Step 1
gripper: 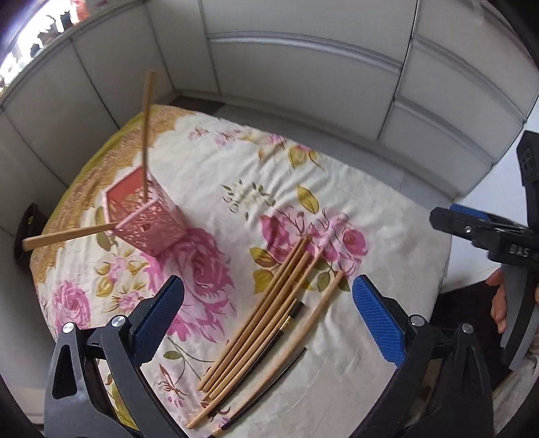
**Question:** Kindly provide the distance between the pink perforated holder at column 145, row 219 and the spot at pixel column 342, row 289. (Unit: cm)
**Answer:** 24.6 cm.

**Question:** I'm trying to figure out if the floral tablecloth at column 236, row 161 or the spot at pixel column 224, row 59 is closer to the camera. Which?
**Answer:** The floral tablecloth at column 236, row 161.

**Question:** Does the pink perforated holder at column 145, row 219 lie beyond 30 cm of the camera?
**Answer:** No.

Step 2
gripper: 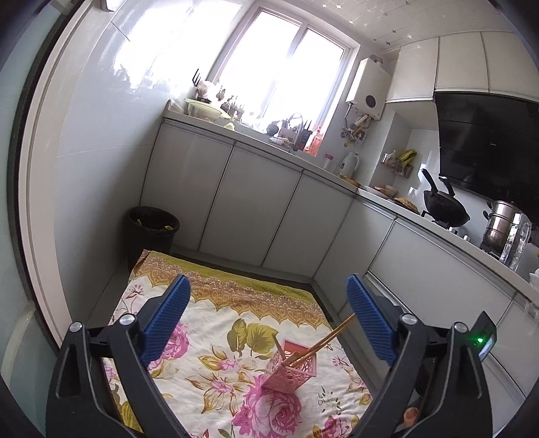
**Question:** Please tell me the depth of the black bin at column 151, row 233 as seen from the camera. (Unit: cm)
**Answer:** 73.3 cm.

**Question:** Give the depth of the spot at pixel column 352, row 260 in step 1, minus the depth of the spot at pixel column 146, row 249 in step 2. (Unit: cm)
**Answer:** -50.7 cm.

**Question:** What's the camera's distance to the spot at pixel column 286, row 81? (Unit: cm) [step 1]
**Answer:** 63.5 cm.

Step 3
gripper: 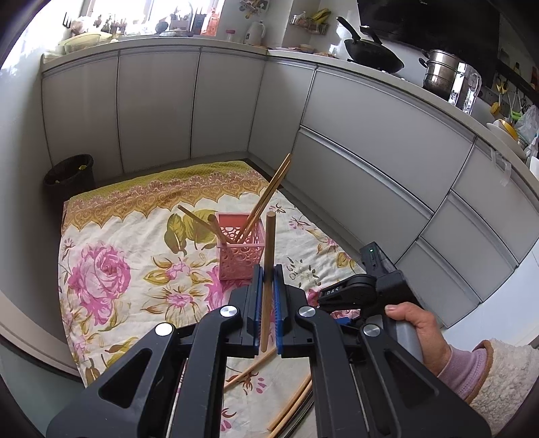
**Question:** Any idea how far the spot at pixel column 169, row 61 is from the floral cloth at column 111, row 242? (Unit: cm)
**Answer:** 85.4 cm.

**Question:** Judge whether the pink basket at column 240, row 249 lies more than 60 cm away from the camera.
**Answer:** No.

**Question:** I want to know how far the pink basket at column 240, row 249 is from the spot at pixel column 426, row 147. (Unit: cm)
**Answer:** 68.8 cm.

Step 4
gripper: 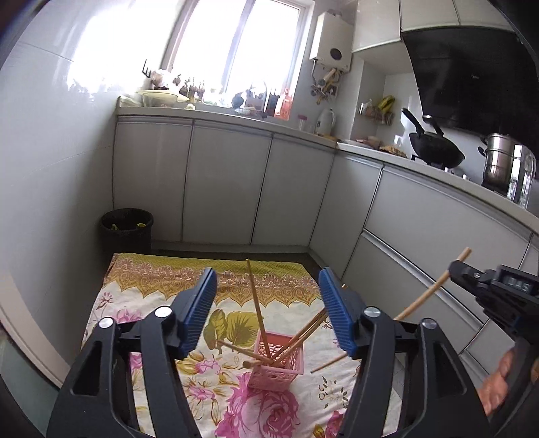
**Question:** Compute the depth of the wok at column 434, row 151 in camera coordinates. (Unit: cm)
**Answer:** 70.2 cm.

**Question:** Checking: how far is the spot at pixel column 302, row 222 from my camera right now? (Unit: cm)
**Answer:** 128.4 cm.

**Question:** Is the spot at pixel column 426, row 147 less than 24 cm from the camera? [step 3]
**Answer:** No.

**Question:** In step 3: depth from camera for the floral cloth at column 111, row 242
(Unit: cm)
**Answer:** 33.7 cm.

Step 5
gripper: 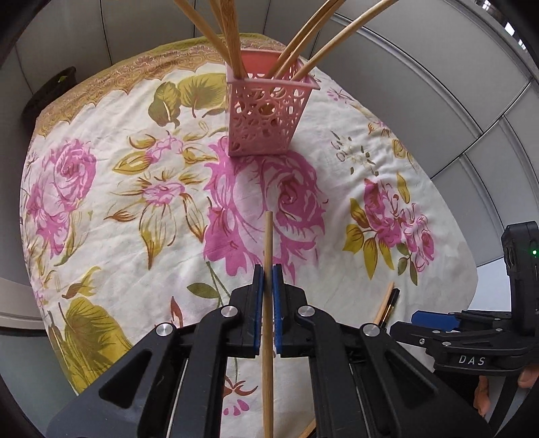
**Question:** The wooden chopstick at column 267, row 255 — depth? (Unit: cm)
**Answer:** 13.0 cm.

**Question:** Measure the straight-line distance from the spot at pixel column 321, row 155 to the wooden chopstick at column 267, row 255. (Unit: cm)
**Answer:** 17.0 cm.

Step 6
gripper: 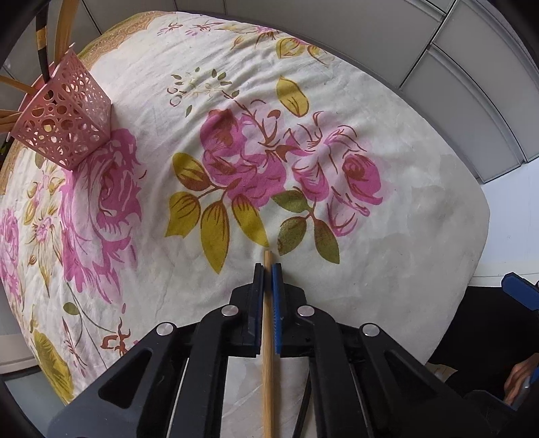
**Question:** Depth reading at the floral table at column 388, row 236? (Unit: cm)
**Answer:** 13.1 cm.

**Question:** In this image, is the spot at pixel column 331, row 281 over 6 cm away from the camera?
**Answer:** Yes.

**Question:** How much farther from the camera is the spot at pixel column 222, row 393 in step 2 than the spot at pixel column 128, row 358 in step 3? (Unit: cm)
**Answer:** 23.4 cm.

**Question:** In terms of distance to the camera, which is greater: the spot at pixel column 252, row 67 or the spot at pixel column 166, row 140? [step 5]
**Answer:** The spot at pixel column 166, row 140.

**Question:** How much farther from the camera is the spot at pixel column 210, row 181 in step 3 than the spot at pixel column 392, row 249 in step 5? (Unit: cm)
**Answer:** 35.9 cm.

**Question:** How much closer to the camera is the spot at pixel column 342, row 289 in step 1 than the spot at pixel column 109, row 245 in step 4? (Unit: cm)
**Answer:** 41.8 cm.

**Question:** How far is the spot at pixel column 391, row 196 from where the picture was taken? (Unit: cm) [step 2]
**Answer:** 148.8 cm.

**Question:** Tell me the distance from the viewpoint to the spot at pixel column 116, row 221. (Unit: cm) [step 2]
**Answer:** 69.1 cm.

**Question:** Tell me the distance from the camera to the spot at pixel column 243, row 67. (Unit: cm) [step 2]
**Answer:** 139.6 cm.

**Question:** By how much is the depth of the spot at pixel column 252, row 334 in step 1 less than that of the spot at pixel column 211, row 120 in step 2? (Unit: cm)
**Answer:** 89.6 cm.

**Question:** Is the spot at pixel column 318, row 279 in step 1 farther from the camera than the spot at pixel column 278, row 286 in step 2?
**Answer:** No.

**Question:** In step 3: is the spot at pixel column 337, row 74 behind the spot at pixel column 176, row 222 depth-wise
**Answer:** Yes.

